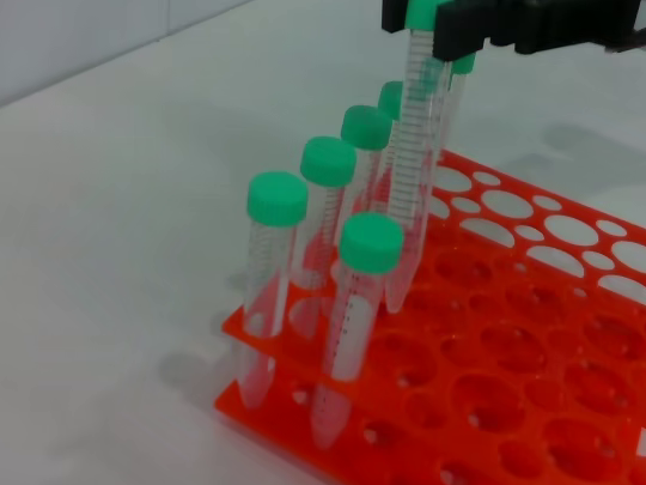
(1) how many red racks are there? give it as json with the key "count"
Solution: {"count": 1}
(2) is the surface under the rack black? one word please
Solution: no
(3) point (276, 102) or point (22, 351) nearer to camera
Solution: Point (22, 351)
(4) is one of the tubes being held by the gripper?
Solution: yes, the gripper is holding one of the tubes near its top.
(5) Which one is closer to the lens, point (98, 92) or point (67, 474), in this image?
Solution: Point (67, 474)
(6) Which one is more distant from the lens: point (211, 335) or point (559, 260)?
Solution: Point (559, 260)
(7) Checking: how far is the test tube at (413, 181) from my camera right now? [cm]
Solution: Roughly 27 centimetres
